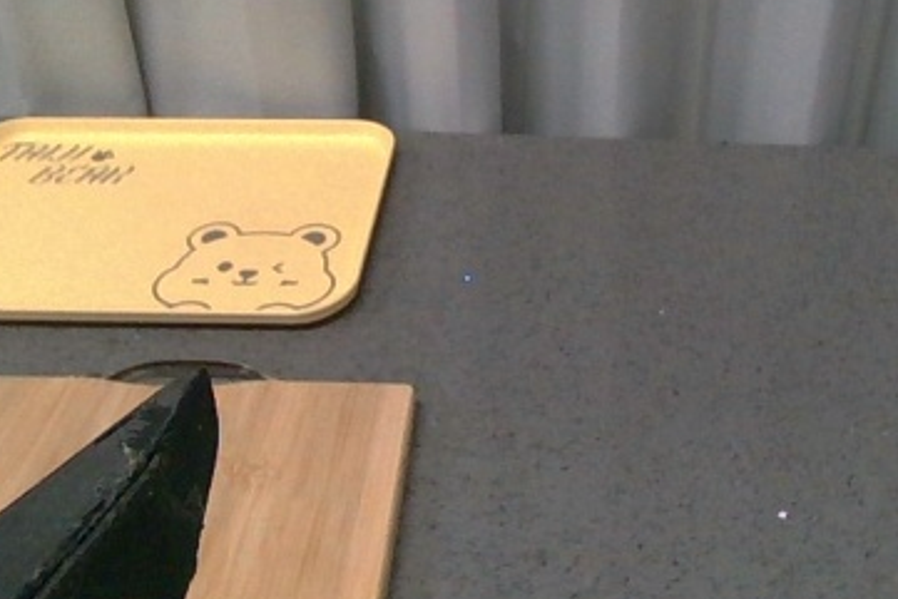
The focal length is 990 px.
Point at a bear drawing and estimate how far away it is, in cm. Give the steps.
Position in the image: (235, 269)
Endpoints: (173, 266), (329, 269)
Size in pixels = sqrt((329 - 173)**2 + (269 - 266)**2) = 156 px
Physical size ~ 9.6 cm
Distance = focal length * physical size / size in pixels = 990 * 9.6 / 156 = 60.9 cm
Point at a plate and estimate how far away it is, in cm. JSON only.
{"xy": [58, 219], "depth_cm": 64.1}
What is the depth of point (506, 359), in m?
0.526
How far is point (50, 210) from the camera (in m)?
0.653
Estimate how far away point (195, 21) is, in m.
0.710
